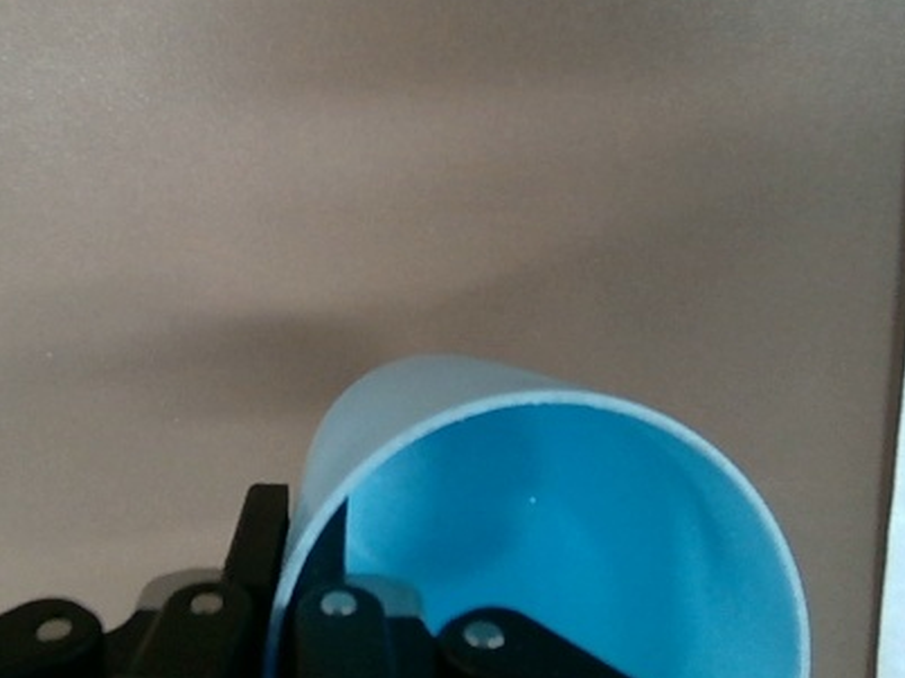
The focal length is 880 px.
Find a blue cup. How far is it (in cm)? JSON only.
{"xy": [534, 494], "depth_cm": 19.7}
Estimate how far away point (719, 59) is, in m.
0.226
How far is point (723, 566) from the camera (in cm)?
14.9
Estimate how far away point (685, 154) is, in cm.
23.1
